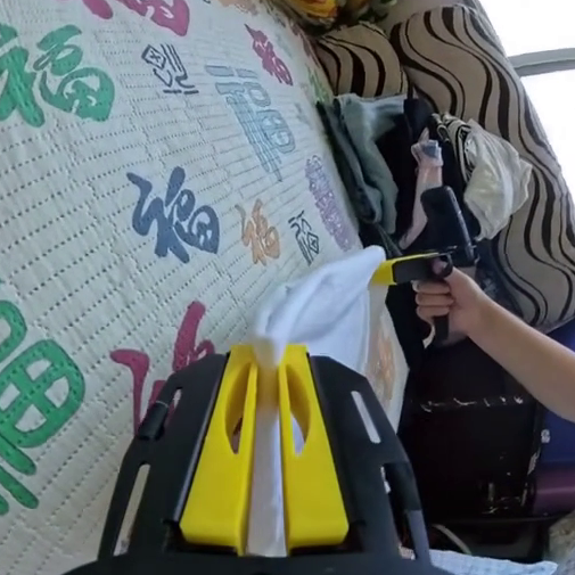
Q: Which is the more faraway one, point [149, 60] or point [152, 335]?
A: point [149, 60]
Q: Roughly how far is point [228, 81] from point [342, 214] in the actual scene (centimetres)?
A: roughly 33.8 cm
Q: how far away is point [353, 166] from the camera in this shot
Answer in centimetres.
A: roughly 71.4 cm
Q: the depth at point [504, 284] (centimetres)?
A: roughly 104.8 cm
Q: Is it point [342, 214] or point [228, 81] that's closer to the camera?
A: point [228, 81]
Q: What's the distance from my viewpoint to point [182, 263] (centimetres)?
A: roughly 26.6 cm
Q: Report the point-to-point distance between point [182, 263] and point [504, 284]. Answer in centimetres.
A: roughly 119.4 cm
